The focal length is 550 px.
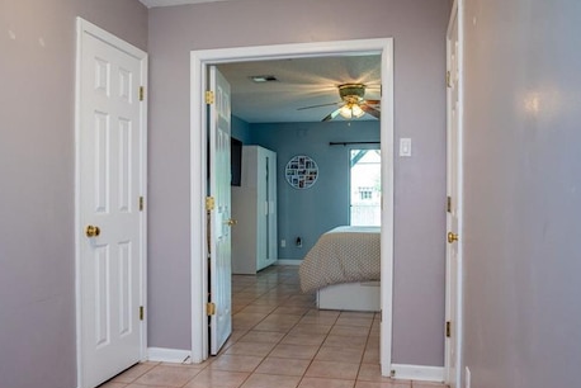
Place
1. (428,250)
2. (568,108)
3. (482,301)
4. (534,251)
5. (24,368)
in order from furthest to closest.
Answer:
(428,250) > (24,368) > (482,301) > (534,251) > (568,108)

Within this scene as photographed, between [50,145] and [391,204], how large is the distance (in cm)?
194

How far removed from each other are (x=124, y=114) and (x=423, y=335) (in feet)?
7.35

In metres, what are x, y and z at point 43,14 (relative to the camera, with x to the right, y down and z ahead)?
(-1.17, -0.85, 2.59)

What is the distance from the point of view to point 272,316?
504 centimetres

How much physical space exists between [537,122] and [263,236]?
7.17m

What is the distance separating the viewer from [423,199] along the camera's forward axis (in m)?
3.34

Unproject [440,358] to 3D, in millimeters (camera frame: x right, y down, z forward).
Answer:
(889, 975, 3311)

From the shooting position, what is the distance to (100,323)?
307cm

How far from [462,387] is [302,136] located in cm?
687

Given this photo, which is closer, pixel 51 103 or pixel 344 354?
pixel 51 103

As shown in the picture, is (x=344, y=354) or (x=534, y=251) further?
(x=344, y=354)

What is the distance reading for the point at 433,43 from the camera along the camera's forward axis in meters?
3.35

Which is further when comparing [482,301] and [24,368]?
[24,368]

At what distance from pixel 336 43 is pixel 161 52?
1.16 metres

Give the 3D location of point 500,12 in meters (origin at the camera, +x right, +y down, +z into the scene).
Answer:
(0.55, -0.48, 1.52)

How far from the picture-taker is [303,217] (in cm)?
893

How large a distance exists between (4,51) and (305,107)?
5.44 metres

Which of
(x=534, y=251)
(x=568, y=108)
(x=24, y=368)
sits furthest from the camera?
(x=24, y=368)

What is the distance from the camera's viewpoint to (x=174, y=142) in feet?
11.9

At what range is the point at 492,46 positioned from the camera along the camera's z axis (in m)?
1.66

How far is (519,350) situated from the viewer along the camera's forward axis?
1.24 meters

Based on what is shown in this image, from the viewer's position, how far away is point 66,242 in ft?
8.98
